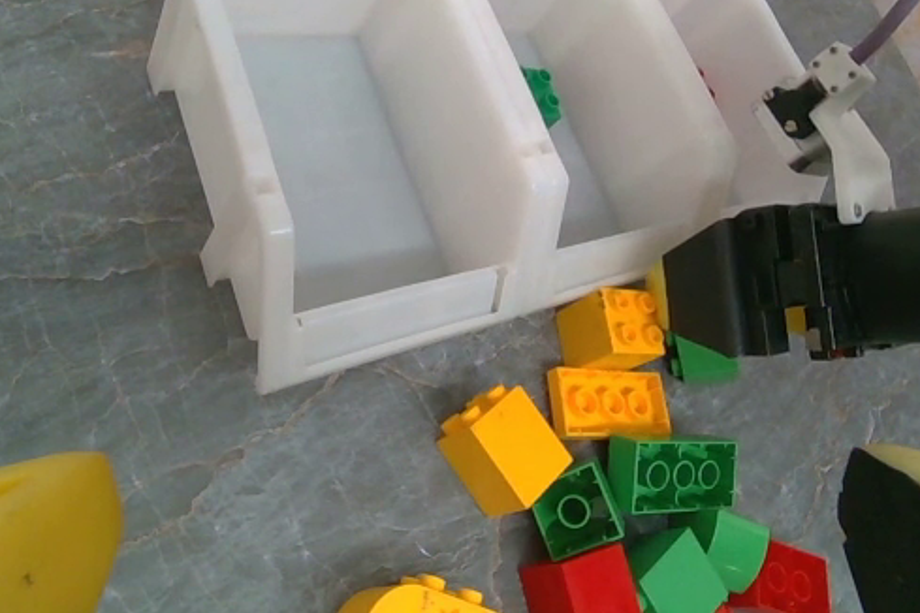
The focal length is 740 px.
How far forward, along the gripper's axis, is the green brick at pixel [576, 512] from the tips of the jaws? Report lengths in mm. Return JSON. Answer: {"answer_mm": 158}
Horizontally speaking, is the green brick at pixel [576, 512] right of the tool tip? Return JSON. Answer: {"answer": true}
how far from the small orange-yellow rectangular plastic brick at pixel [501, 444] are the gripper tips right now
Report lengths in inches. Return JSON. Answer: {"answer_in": 8.1}
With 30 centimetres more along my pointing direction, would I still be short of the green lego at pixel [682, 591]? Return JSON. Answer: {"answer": false}
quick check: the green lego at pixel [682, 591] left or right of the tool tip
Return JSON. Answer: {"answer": "right"}
